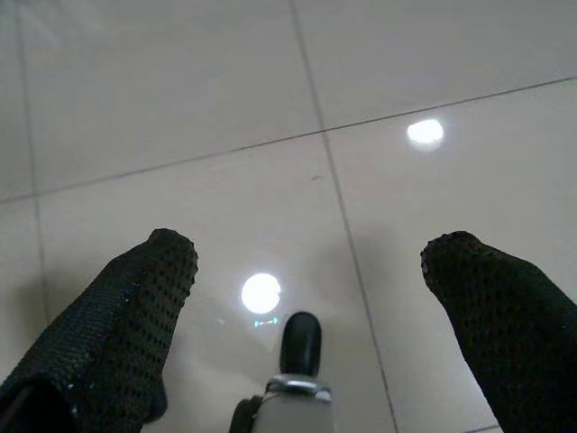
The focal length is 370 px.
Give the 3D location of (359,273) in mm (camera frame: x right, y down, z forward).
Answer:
(129, 108, 647)

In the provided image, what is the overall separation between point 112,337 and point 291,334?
56.1 cm

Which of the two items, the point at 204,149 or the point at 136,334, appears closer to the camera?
the point at 136,334

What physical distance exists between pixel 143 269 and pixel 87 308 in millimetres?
15

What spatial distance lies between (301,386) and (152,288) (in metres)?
0.311

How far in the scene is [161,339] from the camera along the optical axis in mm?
78

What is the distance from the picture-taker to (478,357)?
0.267 ft

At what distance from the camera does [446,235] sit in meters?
0.099

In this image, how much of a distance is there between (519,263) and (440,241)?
0.079ft

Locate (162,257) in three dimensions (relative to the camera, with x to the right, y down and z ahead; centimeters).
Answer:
(-2.8, 1.0, 8.4)

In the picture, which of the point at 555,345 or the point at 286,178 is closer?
the point at 555,345

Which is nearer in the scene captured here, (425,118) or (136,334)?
(136,334)

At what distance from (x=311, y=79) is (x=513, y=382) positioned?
0.718 m

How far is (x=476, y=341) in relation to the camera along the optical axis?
82mm

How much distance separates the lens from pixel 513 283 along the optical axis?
7.2cm

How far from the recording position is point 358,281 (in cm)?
64.4

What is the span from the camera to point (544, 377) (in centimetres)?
6.4

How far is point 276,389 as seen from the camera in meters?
0.336

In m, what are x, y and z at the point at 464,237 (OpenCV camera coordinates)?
(0.047, 0.007, 0.096)

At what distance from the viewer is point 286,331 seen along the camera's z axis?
1.986ft

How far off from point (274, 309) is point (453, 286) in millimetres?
571
